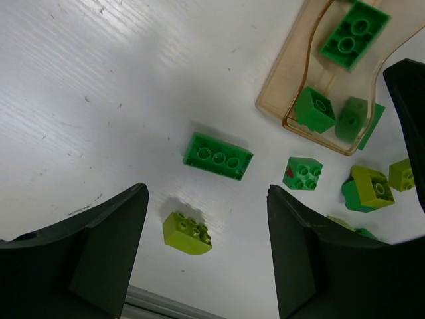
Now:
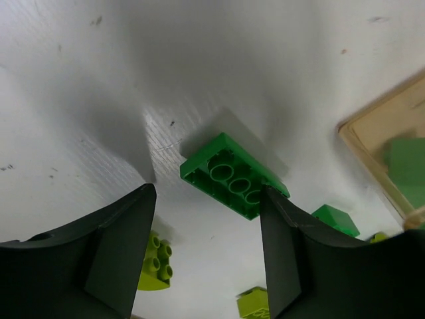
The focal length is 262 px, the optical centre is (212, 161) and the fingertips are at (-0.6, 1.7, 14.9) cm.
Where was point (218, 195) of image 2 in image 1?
[210, 168]
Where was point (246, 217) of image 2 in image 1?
[236, 179]
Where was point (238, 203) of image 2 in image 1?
[226, 171]
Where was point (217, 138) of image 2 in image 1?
[193, 136]
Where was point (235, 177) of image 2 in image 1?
[213, 153]
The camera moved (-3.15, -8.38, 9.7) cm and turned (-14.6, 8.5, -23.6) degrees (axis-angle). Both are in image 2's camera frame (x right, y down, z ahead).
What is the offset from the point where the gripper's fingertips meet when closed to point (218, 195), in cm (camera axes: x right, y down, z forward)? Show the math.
Same point in image 1: (210, 168)
Lens distortion: small
Without the rotation = (210, 168) rotated by (14.6, -8.5, 23.6) degrees = (182, 92)
Disparity in y = 92 - 195 = -103 px
Pixels from centre = 92 - 161 = -69 px
Depth = (focal length * move down - pixels from centre * move ahead) / disparity = (262 * (-8.38) - (-69) * 9.7) / (-103) = (-2195.56 - (-669.3)) / (-103) = -1526.26 / (-103) = 14.8 cm
Right of the camera = (x - centre x) * depth / focal length = (218 - 212) * 14.8 / 262 = 0.3 cm
Down from the camera = (y - centre y) * depth / focal length = (195 - 161) * 14.8 / 262 = 1.9 cm
From the fingertips = (right, down, depth) - fingertips = (0.3, 1.9, 14.8) - (-0.6, 1.7, 14.9) = (0.9, 0.2, -0.1) cm
If I closed now, would that point be between the fingertips? yes
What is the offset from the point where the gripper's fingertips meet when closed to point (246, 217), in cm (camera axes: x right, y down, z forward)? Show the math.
Same point in image 1: (236, 179)
Lens distortion: small
Without the rotation = (236, 179) rotated by (14.6, -8.5, 23.6) degrees = (202, 114)
Disparity in y = 114 - 217 = -103 px
Pixels from centre = 114 - 161 = -47 px
Depth = (focal length * move down - pixels from centre * move ahead) / disparity = (262 * (-8.38) - (-47) * 9.7) / (-103) = (-2195.56 - (-455.9)) / (-103) = -1739.66 / (-103) = 16.9 cm
Right of the camera = (x - centre x) * depth / focal length = (246 - 212) * 16.9 / 262 = 2.2 cm
Down from the camera = (y - centre y) * depth / focal length = (217 - 161) * 16.9 / 262 = 3.6 cm
From the fingertips = (right, down, depth) - fingertips = (2.2, 3.6, 16.9) - (-0.6, 1.7, 14.9) = (2.8, 1.9, 2.0) cm
If I closed now, would that point be between the fingertips? no
